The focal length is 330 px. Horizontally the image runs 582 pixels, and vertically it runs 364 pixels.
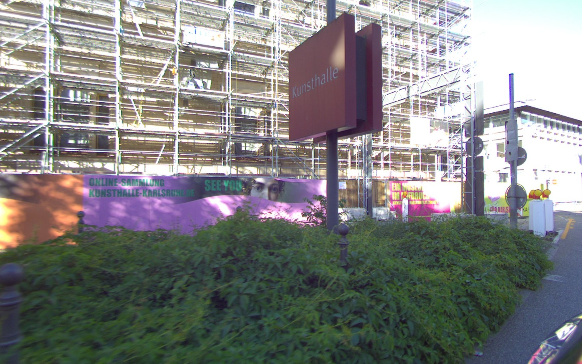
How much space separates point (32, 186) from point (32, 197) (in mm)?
284

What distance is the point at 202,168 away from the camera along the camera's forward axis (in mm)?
18227

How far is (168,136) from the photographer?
17.0m

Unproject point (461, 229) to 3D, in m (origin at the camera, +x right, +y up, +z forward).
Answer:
(2.98, -0.80, 5.77)

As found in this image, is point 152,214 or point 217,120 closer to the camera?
point 152,214

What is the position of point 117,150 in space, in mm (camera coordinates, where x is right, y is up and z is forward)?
(-7709, 1373, 14557)

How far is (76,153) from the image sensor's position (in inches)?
627

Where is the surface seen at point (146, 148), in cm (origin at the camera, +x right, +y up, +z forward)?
(-753, 168, 1711)

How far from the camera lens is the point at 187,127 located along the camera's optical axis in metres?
17.9

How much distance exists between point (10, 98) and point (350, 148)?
676 inches

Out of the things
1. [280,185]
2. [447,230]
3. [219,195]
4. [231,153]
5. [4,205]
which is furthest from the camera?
[231,153]

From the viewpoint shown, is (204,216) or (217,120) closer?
(204,216)

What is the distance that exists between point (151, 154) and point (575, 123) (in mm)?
59692

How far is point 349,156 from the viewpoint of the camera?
1985 cm

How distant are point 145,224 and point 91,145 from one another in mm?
8329

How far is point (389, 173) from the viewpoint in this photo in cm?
2339

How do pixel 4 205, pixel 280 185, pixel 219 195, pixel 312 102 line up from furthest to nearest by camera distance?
pixel 280 185
pixel 219 195
pixel 4 205
pixel 312 102

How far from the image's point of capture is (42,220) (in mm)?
9111

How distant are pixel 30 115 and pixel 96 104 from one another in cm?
281

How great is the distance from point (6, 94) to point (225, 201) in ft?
39.3

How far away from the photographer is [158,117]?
17.3 metres

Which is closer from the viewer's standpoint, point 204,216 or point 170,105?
point 204,216

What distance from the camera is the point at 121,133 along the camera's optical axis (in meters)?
15.9
